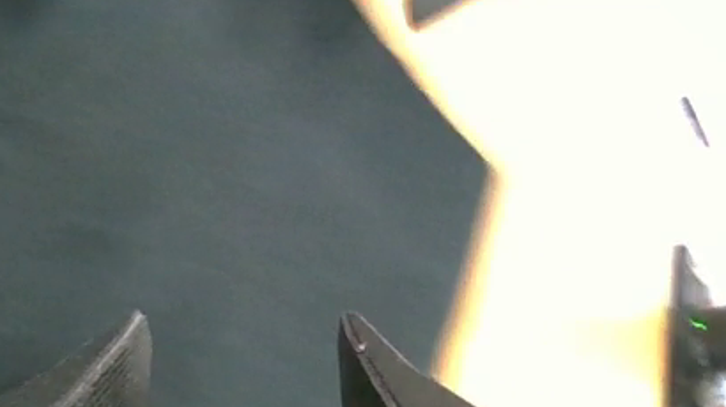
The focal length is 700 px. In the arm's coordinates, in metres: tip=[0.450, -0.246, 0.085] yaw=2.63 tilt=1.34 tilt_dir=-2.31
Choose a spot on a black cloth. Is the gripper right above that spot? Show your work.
Black cloth: pixel (25, 94)
Spot straight below the gripper: (77, 363)
Error right in the picture ≈ -0.028 m
Error up in the picture ≈ 0.075 m
Picture right, in the arm's axes = (cos(yaw), sin(yaw)) = (cos(2.63), sin(2.63)) = (-0.872, 0.490)
Picture up, in the arm's axes = (-sin(yaw), cos(yaw)) = (-0.490, -0.872)
Move = error right × picture right + error up × picture up = -0.028 × (-0.872, 0.490) + 0.075 × (-0.490, -0.872) = (-0.012, -0.079) m
Goal = tip + move = (0.450, -0.246) + (-0.012, -0.079) = (0.438, -0.325) m
Length of the move = √((-0.012)² + (-0.079)²) = 0.080 m
Lined up (within 0.02 m)? 0.080 ≥ 0.02, so no
